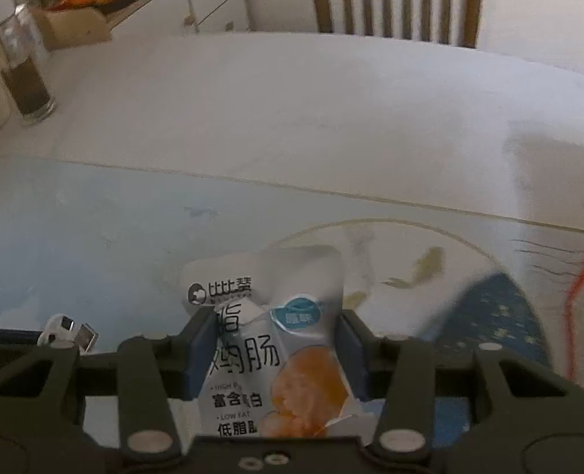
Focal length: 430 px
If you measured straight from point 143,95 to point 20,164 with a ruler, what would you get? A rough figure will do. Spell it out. One hundred ninety millimetres.
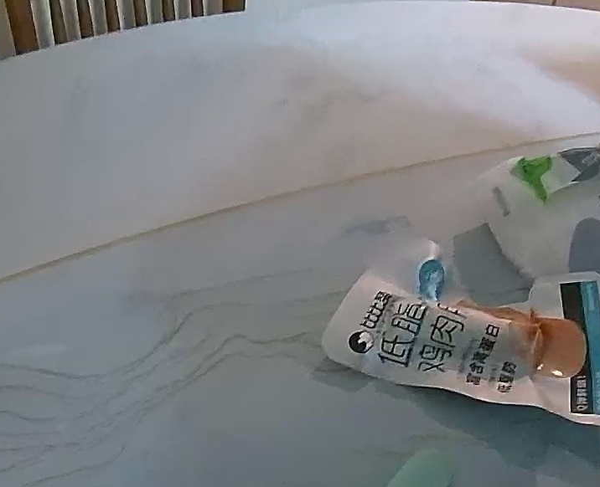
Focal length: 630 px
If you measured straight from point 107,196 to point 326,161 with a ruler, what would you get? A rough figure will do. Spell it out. One hundred twenty-four millimetres.
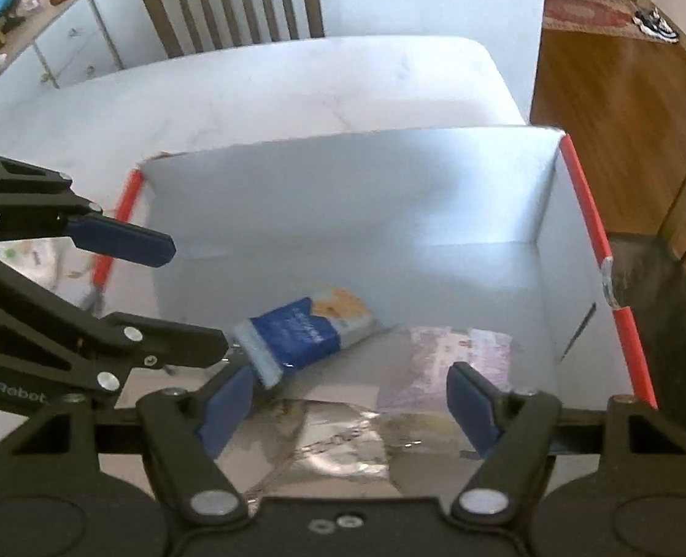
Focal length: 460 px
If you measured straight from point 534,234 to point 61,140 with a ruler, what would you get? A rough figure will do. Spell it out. Six hundred one millimetres.
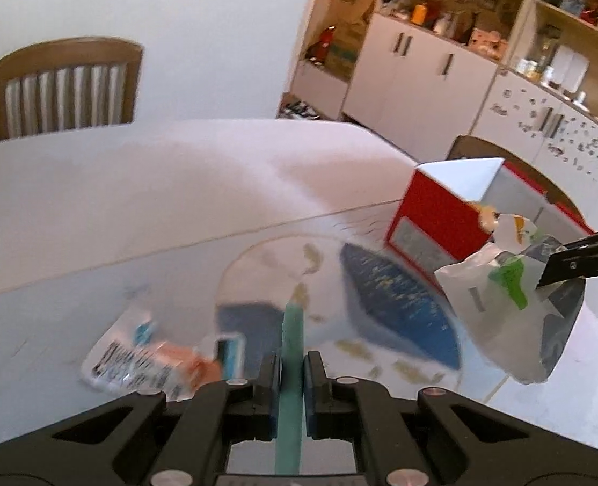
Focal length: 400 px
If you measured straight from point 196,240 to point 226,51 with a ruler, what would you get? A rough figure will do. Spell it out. One thousand seventy-eight millimetres.
